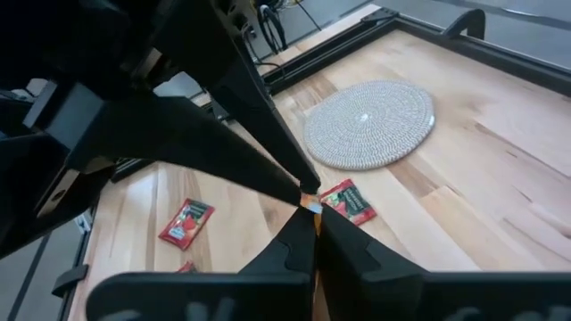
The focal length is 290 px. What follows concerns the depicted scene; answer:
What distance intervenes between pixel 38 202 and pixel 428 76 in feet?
1.659

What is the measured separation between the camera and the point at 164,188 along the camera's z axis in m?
0.531

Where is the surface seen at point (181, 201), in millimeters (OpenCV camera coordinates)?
(-177, 67, 488)

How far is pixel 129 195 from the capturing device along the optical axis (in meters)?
0.559

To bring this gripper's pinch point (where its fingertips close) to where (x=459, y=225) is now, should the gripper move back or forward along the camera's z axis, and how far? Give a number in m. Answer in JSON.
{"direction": "forward", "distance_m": 0.186}

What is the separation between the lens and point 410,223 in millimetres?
316

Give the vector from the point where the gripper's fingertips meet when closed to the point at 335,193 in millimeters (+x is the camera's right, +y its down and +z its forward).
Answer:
(53, 22, 267)

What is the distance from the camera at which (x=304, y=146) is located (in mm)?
464

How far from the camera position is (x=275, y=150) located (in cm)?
10.3

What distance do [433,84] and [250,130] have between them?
0.440 meters

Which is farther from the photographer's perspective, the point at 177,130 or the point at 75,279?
the point at 75,279

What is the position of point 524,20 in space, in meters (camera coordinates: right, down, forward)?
(1.558, -0.930, 1.889)

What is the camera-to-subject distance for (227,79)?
0.309ft

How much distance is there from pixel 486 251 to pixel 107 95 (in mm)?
322

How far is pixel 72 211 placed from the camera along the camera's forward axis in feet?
0.440

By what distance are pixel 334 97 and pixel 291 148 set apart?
1.408 feet

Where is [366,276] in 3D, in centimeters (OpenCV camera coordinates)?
(1.6, 2.3, 5.7)

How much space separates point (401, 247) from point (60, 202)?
291 millimetres

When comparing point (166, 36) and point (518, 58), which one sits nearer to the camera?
point (166, 36)

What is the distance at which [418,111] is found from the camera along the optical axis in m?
0.412

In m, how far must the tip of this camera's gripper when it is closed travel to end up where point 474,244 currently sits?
0.248

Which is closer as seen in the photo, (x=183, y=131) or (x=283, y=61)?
(x=183, y=131)

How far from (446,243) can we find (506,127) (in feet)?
0.574

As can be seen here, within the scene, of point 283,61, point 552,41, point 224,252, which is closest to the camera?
point 224,252

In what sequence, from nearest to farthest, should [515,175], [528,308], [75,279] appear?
[528,308] → [515,175] → [75,279]

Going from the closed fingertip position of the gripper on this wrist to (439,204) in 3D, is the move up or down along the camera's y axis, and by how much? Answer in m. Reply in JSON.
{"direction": "down", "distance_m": 0.028}

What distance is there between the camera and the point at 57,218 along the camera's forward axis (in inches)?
4.90
